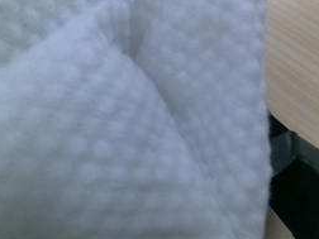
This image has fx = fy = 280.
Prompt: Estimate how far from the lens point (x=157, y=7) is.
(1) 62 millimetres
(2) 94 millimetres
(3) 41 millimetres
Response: 1

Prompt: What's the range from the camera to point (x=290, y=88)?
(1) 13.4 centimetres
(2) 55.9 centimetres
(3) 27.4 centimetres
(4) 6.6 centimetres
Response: 1

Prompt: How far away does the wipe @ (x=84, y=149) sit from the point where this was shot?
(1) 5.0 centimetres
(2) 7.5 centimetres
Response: 1

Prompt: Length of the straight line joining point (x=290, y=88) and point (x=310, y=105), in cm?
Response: 1.2 centimetres

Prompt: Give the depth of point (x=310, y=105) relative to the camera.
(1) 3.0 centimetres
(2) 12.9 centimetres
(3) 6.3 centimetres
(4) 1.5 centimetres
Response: 2

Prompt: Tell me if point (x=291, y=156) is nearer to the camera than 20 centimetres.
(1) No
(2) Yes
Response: 2

